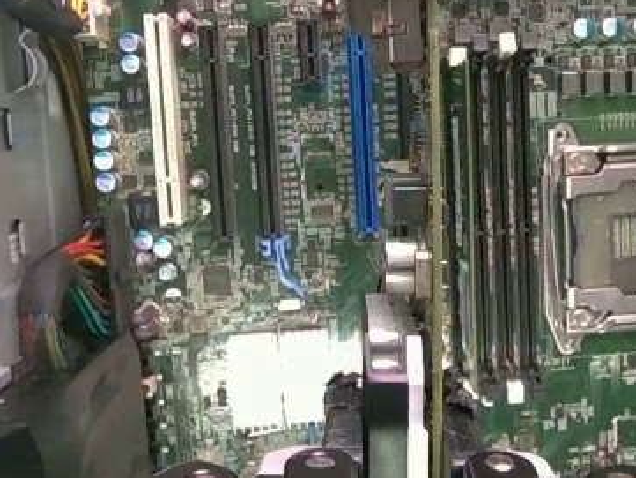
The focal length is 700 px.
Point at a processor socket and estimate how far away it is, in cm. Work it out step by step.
Pixel: (624, 209)
Opposite edges: (622, 143), (627, 330)
Size in the image = sqrt((627 - 622)**2 + (330 - 143)**2) = 187 px
Physical size ~ 8.4 cm
Depth = focal length * physical size / size in the image = 700 * 8.4 / 187 = 31.4 cm
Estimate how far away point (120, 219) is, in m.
0.291
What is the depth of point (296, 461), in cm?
10.9
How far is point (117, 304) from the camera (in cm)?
28.2
